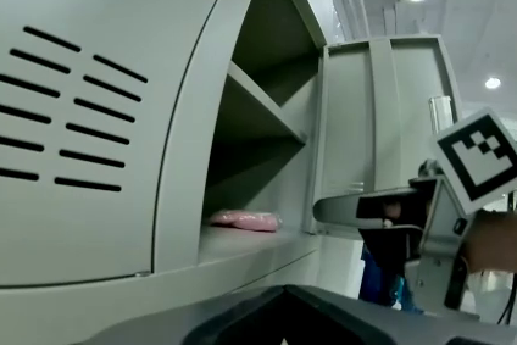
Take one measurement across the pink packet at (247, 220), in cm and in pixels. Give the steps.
Actual size ≈ 11.8 cm
Endpoints: (210, 217), (278, 223)
Size in the image = √((278 - 210)² + (223 - 217)²) = 68 px
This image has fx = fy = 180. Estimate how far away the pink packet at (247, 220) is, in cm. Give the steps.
Distance = focal length × actual size / size in the image = 180 × 11.8 / 68 = 31.2 cm
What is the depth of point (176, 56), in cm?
8.3
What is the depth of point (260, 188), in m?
0.448
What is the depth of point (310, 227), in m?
0.331
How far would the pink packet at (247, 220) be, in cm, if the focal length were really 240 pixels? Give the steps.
Distance = focal length × actual size / size in the image = 240 × 11.8 / 68 = 41.6 cm
